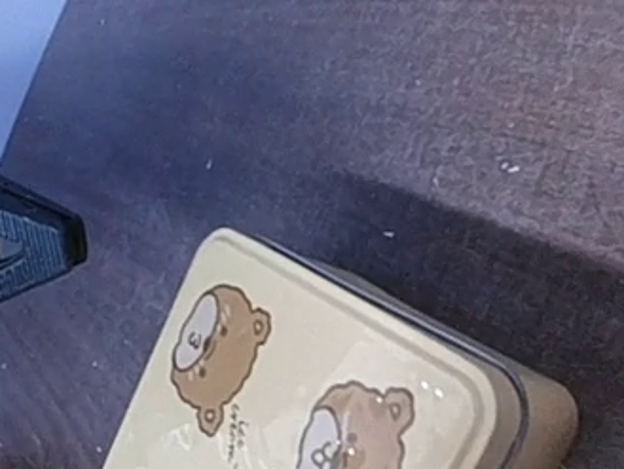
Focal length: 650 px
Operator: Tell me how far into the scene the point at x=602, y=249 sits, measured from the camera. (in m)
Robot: about 0.163 m
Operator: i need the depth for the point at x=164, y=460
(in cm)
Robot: about 18.2 cm
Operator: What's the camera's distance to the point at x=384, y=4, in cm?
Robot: about 25.0 cm
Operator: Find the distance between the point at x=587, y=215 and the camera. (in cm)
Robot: about 16.9 cm
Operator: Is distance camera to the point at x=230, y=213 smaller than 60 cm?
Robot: yes
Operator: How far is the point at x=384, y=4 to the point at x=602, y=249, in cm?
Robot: about 13.9 cm
